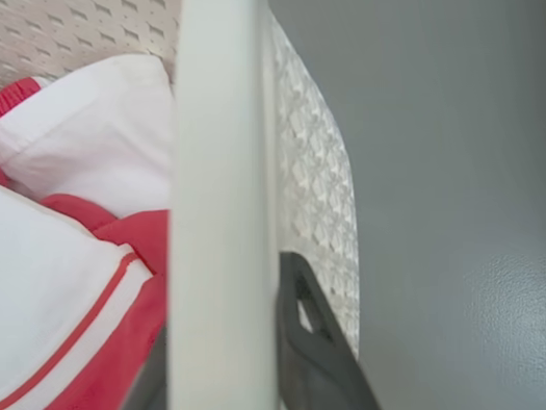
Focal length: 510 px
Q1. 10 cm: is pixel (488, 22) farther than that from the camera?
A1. Yes.

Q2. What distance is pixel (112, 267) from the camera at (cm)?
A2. 18.8 cm.

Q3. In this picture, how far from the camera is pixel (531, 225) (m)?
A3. 0.227 m.

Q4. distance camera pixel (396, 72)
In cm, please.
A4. 23.8 cm.

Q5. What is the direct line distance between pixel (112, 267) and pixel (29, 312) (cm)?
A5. 3.8 cm.

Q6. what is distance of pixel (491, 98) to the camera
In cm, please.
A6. 23.0 cm.

